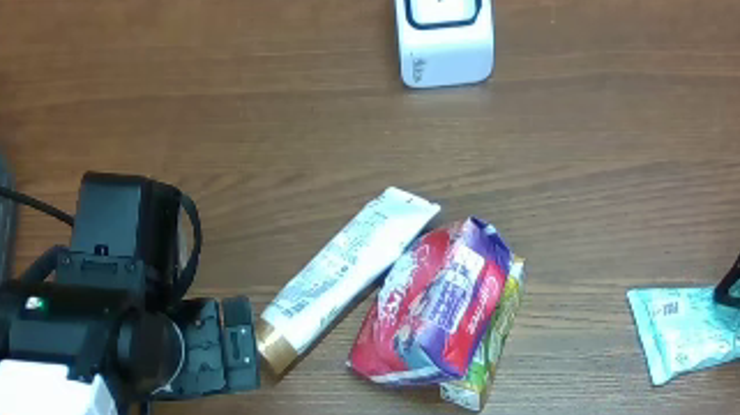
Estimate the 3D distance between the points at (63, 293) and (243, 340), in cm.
20.6
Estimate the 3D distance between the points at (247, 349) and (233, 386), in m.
0.03
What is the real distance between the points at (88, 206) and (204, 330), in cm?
14.4
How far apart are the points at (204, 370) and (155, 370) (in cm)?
12.6
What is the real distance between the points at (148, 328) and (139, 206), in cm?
7.8
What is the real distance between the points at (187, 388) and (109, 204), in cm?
16.1
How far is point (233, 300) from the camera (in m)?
0.74
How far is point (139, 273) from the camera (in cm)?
59.1
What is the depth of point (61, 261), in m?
0.59
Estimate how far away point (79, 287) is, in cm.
54.6
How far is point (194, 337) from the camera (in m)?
0.71
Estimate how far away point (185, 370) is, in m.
0.71
